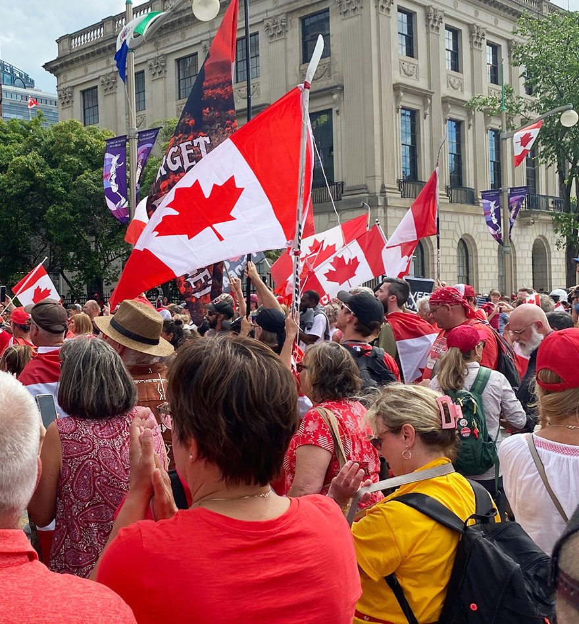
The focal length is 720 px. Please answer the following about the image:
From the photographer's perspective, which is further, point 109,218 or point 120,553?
point 109,218

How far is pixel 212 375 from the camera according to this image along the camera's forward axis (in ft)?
6.14

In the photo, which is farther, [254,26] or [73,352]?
[254,26]

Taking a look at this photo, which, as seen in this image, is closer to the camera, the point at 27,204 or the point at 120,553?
the point at 120,553

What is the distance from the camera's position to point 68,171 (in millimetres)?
29016

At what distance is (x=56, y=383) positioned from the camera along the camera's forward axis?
468cm

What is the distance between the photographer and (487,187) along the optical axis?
107 ft

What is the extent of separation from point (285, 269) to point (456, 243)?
73.6 ft

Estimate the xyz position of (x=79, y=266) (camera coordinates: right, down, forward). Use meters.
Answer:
(-8.52, -1.85, 29.17)

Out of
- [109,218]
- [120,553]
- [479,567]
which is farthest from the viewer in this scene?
[109,218]

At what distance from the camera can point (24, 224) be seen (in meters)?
29.3

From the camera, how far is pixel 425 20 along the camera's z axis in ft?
97.5

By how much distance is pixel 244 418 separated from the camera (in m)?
1.86

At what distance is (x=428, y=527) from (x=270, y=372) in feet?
3.10

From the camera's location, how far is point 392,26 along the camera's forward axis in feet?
92.1

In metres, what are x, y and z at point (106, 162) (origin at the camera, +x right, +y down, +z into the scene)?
(-3.78, -3.07, 14.84)

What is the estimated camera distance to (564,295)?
49.1 ft

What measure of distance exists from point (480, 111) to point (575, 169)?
17.6 ft

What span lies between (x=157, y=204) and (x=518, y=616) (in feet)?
16.8

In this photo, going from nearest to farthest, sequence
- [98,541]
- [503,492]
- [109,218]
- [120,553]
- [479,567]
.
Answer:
[120,553], [479,567], [98,541], [503,492], [109,218]

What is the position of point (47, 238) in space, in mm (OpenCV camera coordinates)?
(-10062, -3053, 29938)

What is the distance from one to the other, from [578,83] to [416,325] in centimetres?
2351

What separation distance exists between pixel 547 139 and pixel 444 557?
27657 mm
